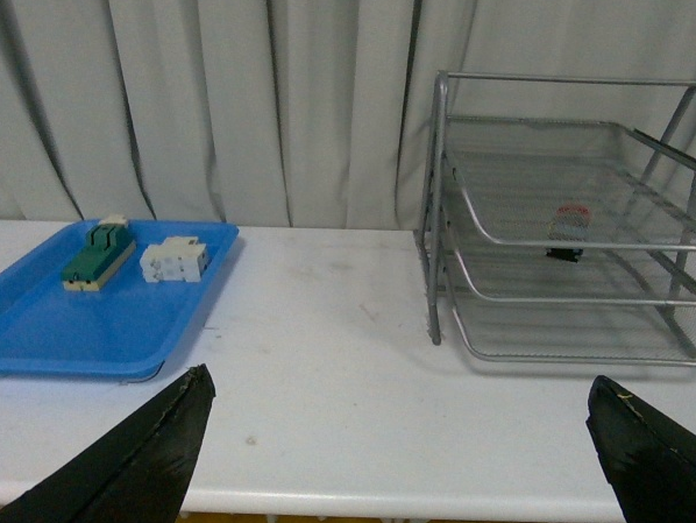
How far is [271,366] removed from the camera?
47.6 cm

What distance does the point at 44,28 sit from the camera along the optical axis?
1.967ft

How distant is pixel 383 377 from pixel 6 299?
0.465 meters

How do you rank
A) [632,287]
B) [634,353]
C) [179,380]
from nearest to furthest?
[179,380], [634,353], [632,287]

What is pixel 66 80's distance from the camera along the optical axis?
0.633 m

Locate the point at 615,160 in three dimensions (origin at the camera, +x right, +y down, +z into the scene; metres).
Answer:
(0.388, -0.147, 0.671)

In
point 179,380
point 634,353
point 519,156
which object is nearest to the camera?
point 179,380

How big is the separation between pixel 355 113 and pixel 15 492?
54.6 centimetres

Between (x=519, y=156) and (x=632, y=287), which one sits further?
(x=519, y=156)

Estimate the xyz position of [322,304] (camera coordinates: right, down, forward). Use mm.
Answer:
(-31, 53, 574)

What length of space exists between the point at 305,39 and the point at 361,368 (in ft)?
1.358

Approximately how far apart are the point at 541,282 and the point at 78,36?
0.687 metres

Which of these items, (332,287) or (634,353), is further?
(332,287)

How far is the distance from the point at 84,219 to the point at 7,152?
13.8 cm

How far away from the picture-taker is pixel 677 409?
43.2cm

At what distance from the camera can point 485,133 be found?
2.160ft

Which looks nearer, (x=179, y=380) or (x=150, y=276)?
(x=179, y=380)

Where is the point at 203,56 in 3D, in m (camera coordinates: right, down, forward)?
(-0.189, -0.267, 0.611)

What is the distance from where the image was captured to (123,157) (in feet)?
2.272

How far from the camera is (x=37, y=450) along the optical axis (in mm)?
385

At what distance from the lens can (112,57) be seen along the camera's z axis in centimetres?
61.9

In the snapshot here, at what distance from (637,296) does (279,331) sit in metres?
0.450

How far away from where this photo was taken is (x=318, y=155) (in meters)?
0.686
